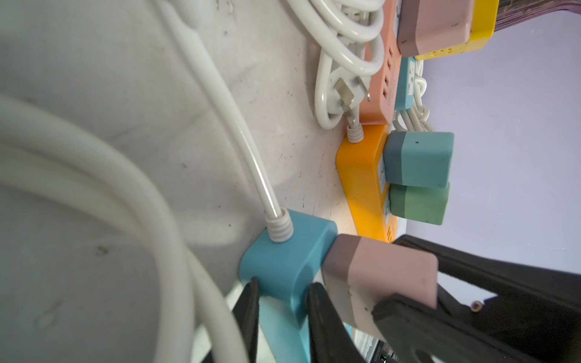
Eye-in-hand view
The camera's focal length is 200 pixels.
[request] Image-space vertical direction needed to move the green adapter located at (419, 204) onto the blue socket strip located at (288, 260): up or down?
1) up 2) down
[reply] 2
[request] Is the gripper located left or right of the teal adapter located at (418, 158) in the camera view?
1) right 2) left
[reply] 2
[request] is the orange strip located at (361, 176) farther from the camera than the blue socket strip located at (288, 260) or closer? pick one please
1) closer 2) farther
[reply] 2
[request] With the blue socket strip located at (288, 260) as reference, pick right or left: where is the green adapter located at (419, 204) in the image?
1) left 2) right
[reply] 2
